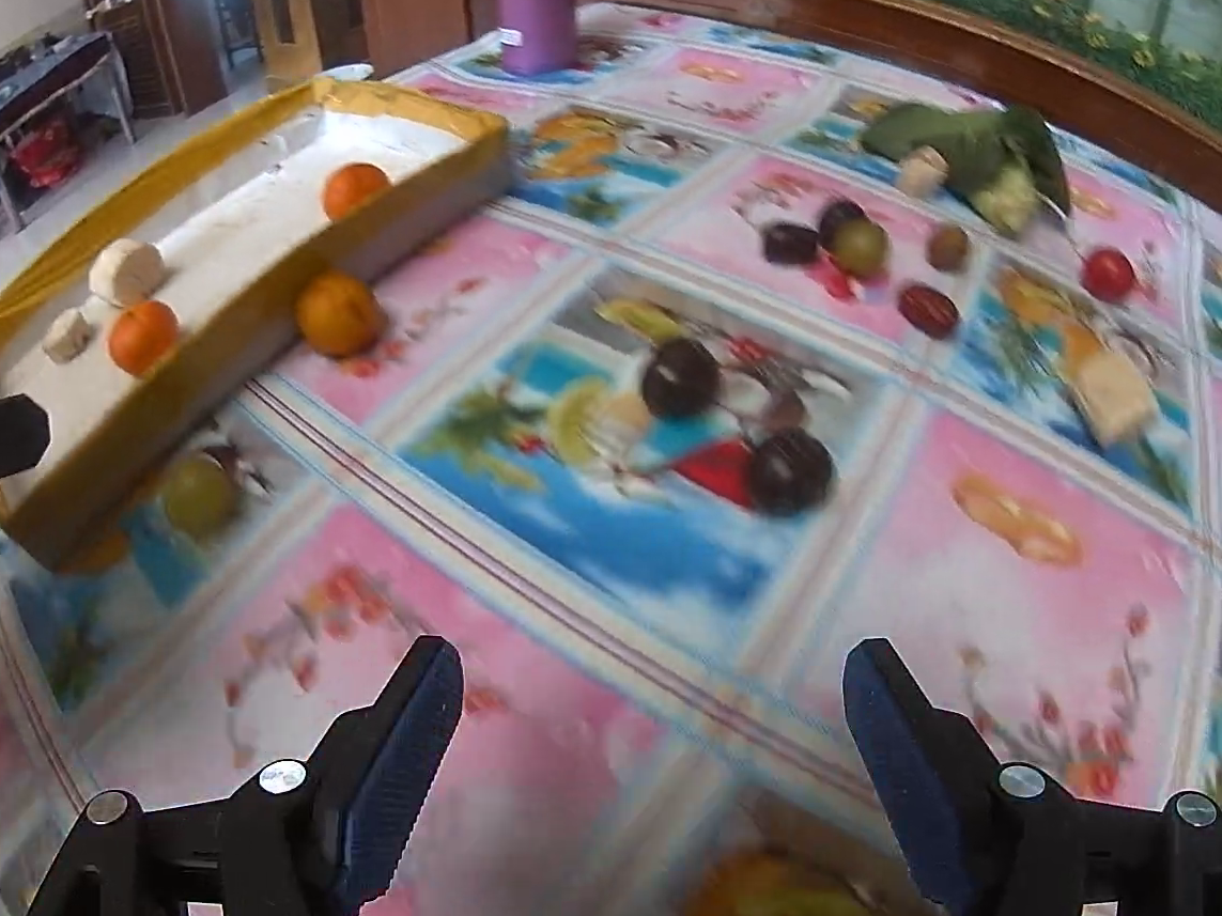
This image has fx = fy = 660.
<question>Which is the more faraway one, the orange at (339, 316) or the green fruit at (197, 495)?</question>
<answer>orange</answer>
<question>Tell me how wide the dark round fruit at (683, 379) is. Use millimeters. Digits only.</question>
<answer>25</answer>
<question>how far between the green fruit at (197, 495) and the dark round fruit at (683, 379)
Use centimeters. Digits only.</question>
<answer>16</answer>
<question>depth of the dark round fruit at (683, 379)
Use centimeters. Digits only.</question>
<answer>21</answer>
